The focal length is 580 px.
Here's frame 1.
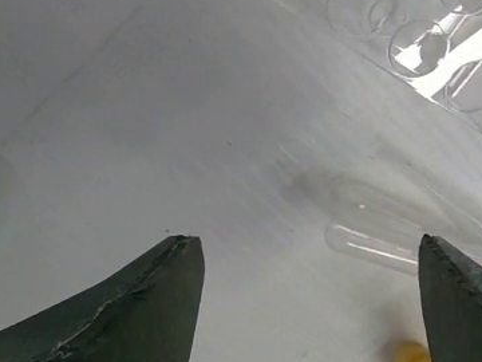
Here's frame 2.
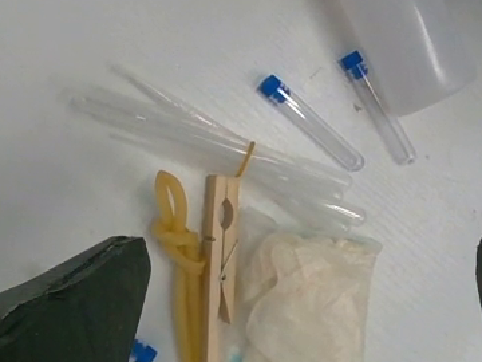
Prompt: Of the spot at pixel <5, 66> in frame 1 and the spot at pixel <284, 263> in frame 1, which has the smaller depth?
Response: spot at pixel <5, 66> in frame 1

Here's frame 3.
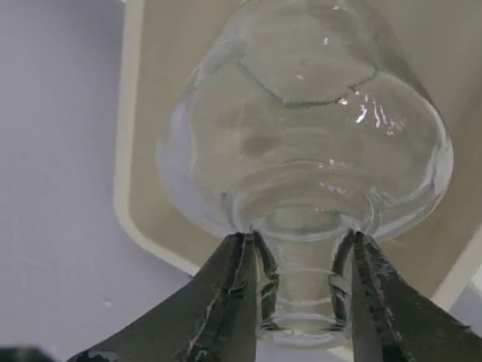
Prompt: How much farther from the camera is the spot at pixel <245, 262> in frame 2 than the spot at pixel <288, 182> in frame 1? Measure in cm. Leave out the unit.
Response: 16.7

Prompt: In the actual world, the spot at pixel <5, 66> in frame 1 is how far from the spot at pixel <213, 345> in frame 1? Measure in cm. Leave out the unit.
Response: 12.9

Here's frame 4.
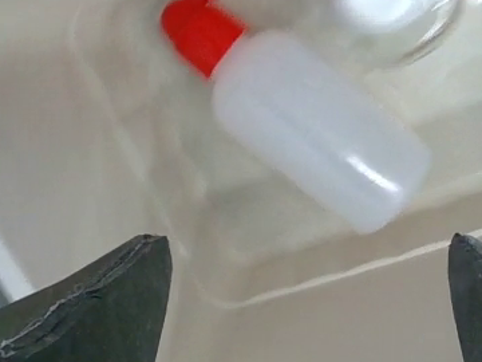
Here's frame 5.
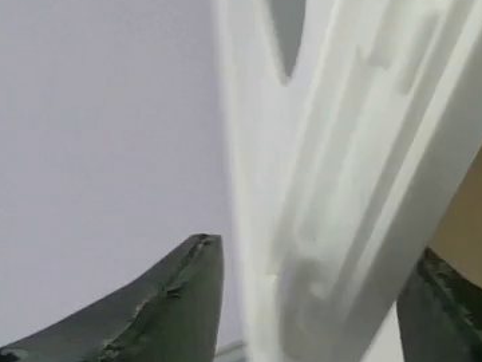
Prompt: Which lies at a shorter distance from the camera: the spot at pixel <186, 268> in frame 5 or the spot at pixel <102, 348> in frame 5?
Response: spot at pixel <102, 348> in frame 5

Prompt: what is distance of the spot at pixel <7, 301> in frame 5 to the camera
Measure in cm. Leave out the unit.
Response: 50.7

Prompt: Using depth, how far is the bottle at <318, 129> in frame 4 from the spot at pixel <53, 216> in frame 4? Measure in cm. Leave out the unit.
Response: 13.6

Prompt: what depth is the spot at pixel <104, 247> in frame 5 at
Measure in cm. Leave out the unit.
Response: 51.3

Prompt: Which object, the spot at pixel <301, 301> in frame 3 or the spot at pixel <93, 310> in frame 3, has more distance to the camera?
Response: spot at pixel <93, 310> in frame 3

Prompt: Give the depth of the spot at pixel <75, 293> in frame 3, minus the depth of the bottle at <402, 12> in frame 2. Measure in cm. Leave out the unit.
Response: 5.3

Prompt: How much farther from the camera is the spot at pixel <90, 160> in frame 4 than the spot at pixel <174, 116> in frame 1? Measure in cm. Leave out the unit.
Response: 9.6

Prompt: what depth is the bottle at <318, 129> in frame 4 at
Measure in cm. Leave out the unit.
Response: 30.2

